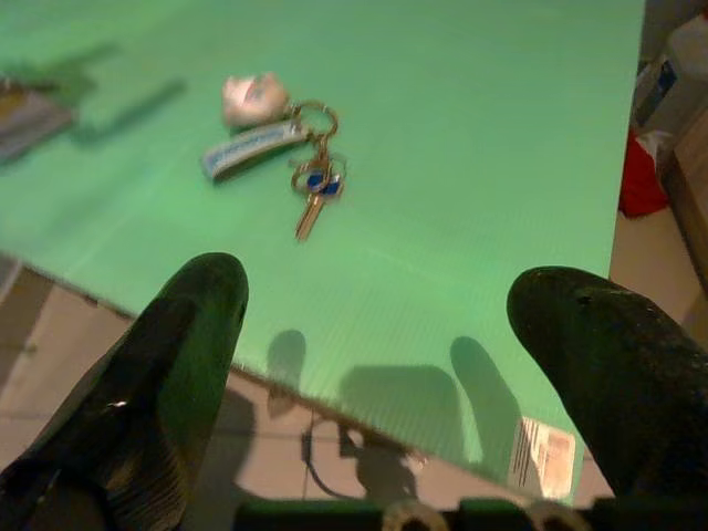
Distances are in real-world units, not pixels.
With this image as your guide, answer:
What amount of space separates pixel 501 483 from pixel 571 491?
23mm

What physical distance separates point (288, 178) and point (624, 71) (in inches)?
9.44

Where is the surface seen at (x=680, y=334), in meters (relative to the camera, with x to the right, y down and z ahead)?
(0.051, 0.012, 0.069)

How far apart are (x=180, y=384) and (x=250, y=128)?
0.702 feet

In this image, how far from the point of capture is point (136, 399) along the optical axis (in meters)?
0.058

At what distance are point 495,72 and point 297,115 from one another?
137 mm

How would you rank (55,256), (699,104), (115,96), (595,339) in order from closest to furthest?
1. (595,339)
2. (55,256)
3. (115,96)
4. (699,104)

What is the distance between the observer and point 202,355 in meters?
0.076

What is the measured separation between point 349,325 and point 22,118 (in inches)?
9.26

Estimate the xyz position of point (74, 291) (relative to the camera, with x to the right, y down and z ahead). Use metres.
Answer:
(-0.127, 0.014, 0.202)

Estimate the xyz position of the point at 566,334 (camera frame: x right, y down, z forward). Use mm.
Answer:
(40, 14, 84)

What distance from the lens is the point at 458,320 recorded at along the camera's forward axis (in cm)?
19.1

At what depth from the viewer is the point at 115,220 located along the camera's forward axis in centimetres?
22.0

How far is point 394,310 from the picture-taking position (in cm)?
19.4

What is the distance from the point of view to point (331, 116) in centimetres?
26.4

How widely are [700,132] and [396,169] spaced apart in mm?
860

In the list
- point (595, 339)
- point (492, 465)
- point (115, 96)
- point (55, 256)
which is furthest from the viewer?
point (115, 96)

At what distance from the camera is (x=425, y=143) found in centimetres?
25.3

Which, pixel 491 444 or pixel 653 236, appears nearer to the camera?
pixel 491 444

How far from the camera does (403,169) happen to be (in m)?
0.241

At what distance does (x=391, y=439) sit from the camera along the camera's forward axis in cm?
17.2

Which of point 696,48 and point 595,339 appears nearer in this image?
point 595,339

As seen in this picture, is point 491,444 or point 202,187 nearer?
point 491,444
